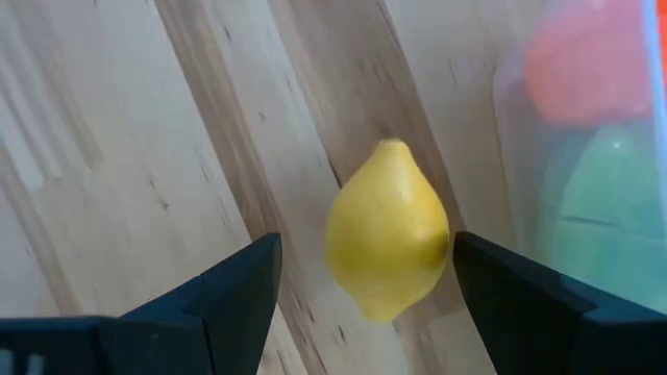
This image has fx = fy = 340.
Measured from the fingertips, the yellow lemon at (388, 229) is 0.8 centimeters away.
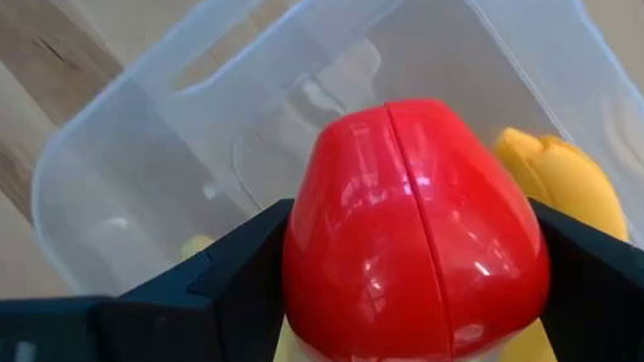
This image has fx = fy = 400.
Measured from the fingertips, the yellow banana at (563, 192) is 5.1 centimeters away.
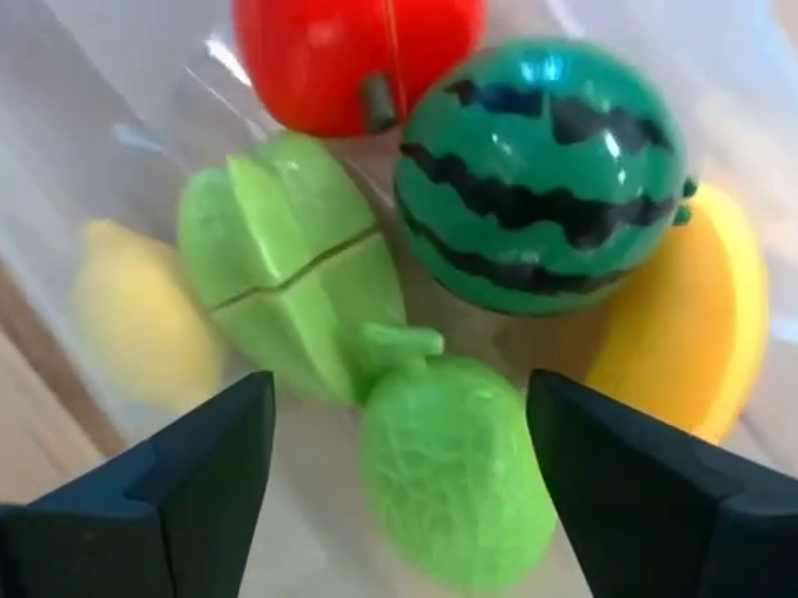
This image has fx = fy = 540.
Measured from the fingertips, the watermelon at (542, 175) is 4.9 centimeters away.
